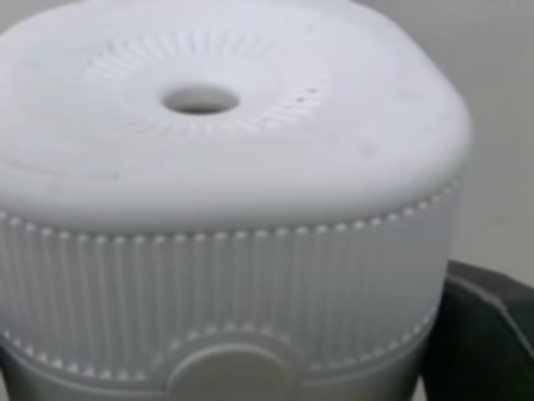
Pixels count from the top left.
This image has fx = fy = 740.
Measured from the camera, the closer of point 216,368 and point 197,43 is point 216,368.
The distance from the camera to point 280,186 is 7 cm.
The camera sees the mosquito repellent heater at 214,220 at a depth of 7 cm.
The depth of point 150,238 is 7 cm.
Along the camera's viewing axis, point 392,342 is 8 cm out.
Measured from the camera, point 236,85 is 9 cm away.
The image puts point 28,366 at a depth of 8 cm.
